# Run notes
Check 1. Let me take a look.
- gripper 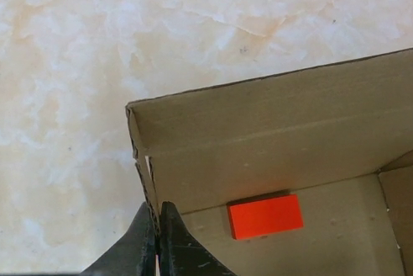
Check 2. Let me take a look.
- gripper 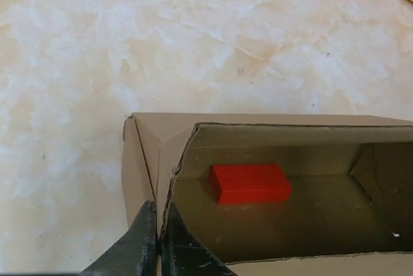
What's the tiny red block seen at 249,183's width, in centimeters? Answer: Approximately 2.6 cm.
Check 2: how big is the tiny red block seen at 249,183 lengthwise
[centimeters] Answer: Approximately 5.4 cm.
